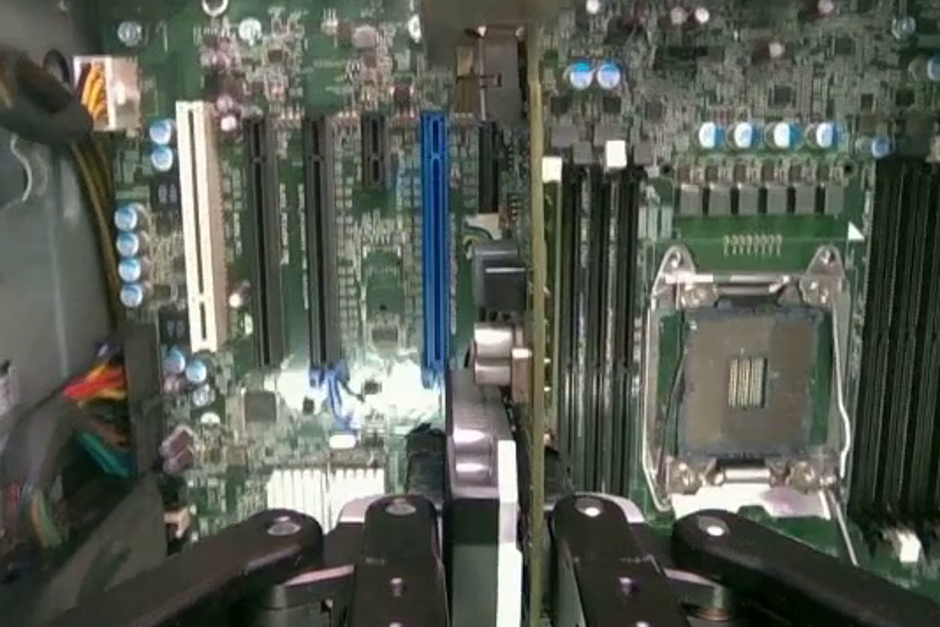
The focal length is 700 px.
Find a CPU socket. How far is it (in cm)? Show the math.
Position in the image: (745, 411)
Edges: (645, 381), (844, 381)
Apparent size = 844 − 645 = 199 px
Actual size ≈ 7.5 cm
Depth = focal length × actual size / apparent size = 700 × 7.5 / 199 = 26.4 cm
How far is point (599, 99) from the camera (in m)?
0.243
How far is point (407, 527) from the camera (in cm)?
9.9
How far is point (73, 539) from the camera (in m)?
0.195
